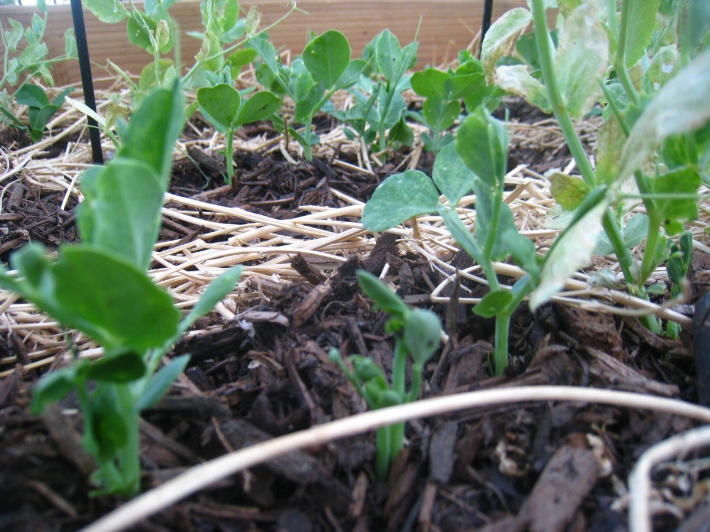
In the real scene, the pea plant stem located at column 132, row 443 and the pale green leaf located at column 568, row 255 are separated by 13 cm, point to point.
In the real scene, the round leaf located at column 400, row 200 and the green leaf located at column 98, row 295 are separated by 13 cm, point to point.
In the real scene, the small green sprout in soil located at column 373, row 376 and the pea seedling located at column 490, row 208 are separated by 7 cm, point to point.
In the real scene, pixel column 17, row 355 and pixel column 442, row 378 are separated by 15 cm, point to point.
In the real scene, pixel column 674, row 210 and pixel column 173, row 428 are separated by 18 cm, point to point.
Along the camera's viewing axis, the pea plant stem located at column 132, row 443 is 20 cm out.
